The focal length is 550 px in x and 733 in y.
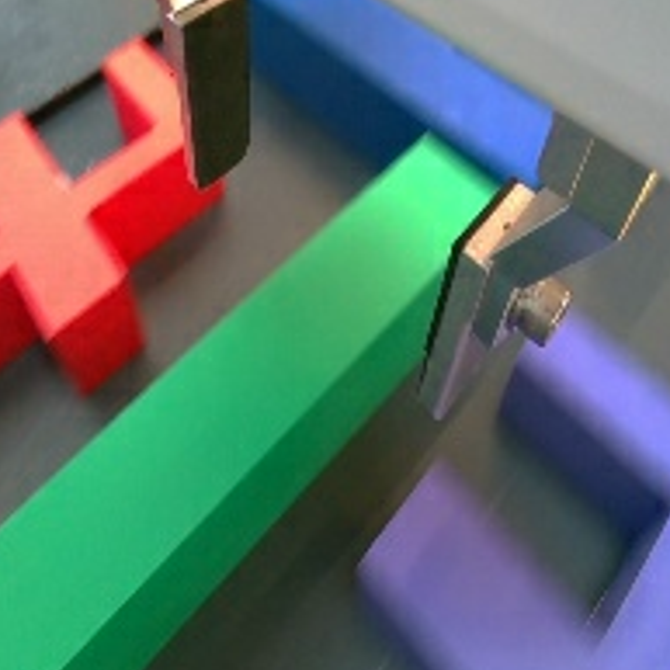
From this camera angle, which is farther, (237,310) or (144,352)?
(144,352)

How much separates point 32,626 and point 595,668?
138 millimetres

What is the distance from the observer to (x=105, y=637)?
132mm

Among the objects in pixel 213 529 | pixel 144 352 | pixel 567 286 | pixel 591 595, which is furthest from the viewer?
pixel 567 286

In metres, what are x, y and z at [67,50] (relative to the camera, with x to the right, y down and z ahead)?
(-0.140, -0.113, 0.277)

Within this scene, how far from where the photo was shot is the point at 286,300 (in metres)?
0.18

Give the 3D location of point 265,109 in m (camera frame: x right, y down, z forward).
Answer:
(-0.036, -0.087, 0.282)

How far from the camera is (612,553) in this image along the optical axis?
0.18 meters

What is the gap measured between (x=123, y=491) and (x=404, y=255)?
0.11 meters

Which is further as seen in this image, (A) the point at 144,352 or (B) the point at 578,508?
(A) the point at 144,352

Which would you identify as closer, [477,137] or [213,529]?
[213,529]

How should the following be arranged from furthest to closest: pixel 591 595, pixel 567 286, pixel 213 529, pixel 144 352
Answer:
1. pixel 567 286
2. pixel 144 352
3. pixel 591 595
4. pixel 213 529

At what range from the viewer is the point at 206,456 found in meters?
0.15

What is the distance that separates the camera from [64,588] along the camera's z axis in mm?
131

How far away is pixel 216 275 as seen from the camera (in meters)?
0.23

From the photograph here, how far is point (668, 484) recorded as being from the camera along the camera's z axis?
0.16 metres

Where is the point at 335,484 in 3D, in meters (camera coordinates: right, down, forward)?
(0.000, 0.039, 0.187)

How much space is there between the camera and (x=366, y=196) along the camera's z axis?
20.0cm

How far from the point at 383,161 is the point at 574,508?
0.445 ft

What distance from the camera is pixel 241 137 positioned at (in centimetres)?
15.0

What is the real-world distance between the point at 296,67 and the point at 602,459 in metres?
0.19

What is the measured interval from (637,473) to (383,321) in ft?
0.26
